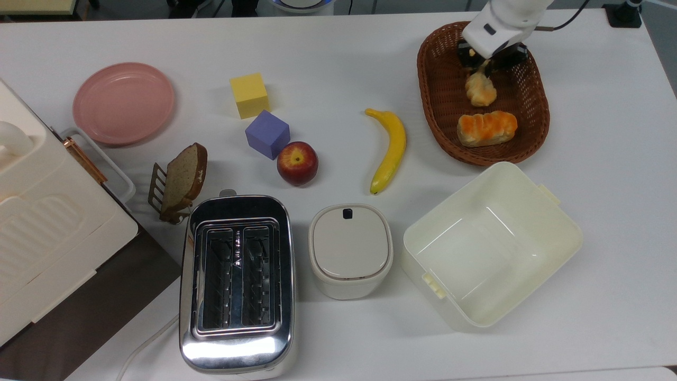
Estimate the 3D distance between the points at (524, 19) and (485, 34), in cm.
6.1
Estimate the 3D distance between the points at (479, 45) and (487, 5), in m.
0.068
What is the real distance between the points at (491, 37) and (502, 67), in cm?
18.1
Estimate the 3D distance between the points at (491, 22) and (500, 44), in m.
0.040
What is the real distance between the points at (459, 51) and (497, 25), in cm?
13.1
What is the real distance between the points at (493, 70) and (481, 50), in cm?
18.5
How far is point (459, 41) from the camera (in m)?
0.902
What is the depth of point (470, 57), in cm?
94.4
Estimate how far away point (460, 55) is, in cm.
90.8
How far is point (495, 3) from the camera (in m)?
0.759
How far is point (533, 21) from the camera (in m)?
0.751
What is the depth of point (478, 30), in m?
0.779
